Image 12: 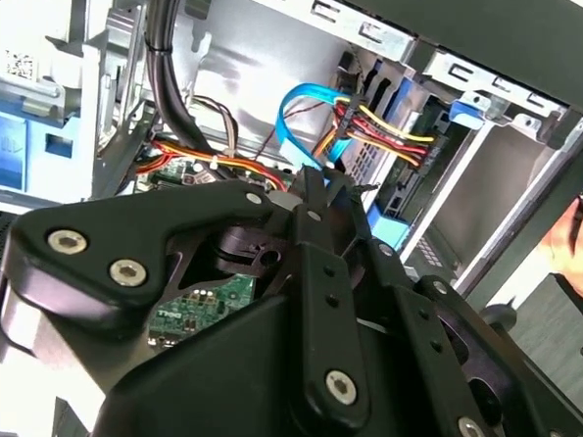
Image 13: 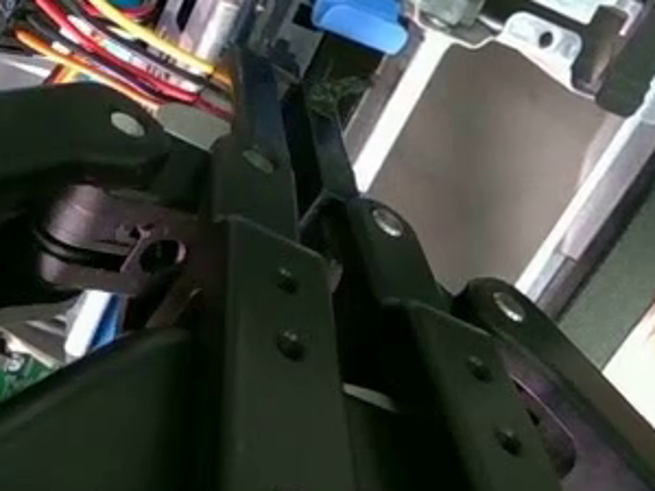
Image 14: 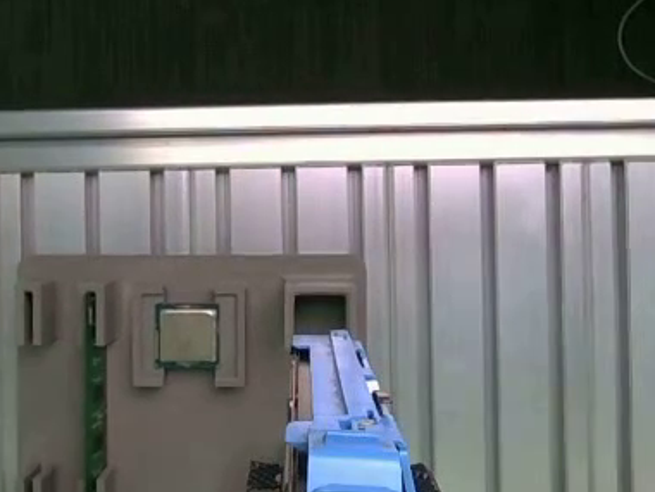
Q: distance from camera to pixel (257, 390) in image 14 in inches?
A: 15.9 inches
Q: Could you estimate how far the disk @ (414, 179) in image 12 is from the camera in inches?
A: 8.7 inches
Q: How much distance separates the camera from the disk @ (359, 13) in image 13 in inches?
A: 5.9 inches
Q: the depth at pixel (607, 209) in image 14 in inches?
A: 16.4 inches
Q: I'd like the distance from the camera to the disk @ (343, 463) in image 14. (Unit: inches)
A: 5.2 inches
